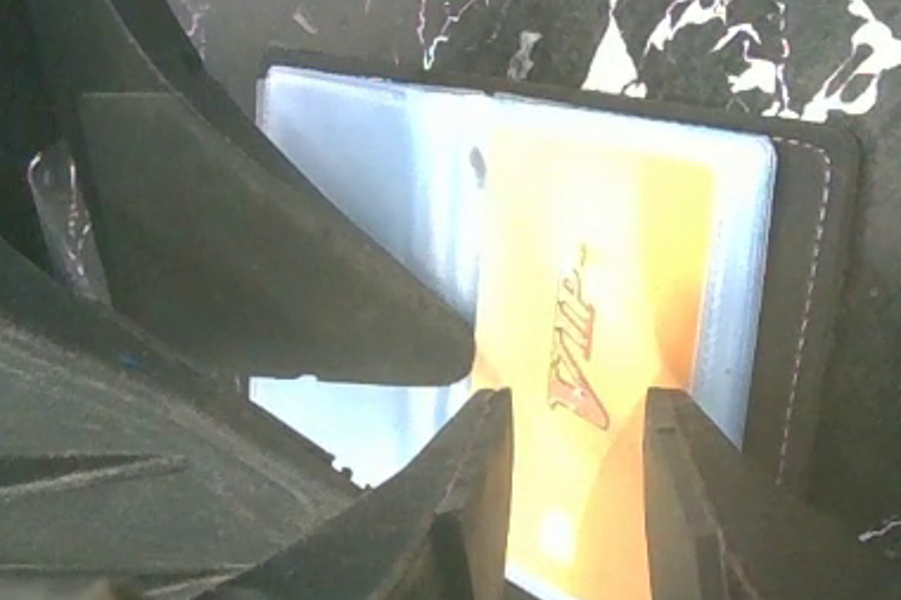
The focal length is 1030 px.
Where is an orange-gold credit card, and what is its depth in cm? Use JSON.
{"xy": [598, 212], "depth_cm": 18.2}
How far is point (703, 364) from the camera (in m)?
0.170
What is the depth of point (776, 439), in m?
0.166
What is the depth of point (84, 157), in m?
0.196
